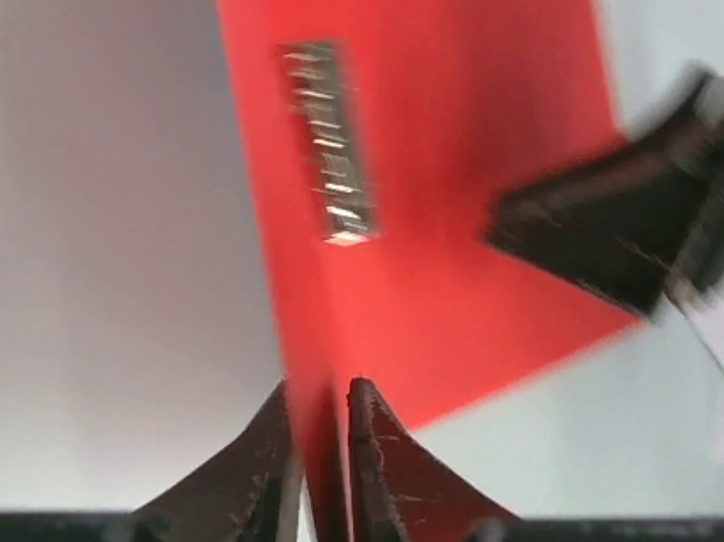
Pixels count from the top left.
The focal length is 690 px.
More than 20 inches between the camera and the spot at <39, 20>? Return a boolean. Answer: False
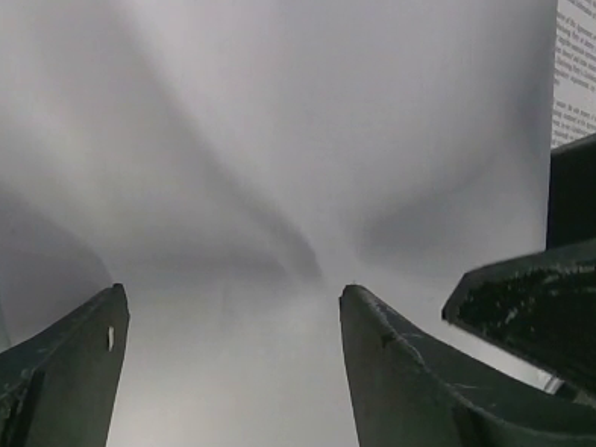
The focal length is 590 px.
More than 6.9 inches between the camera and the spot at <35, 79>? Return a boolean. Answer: False
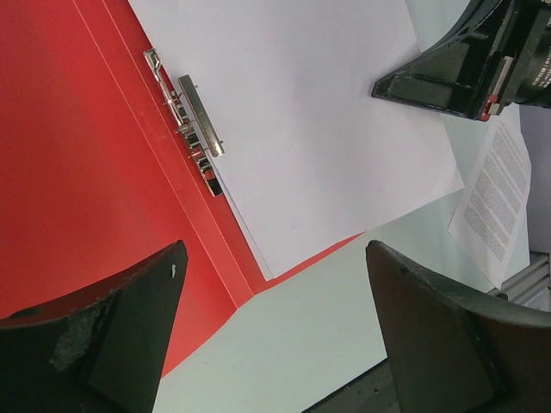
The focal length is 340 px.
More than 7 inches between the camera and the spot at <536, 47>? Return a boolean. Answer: True
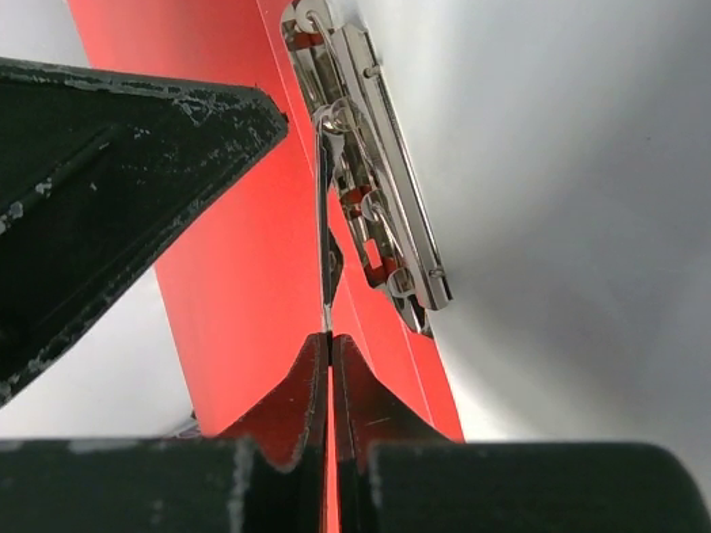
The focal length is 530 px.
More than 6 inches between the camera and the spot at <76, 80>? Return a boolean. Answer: False
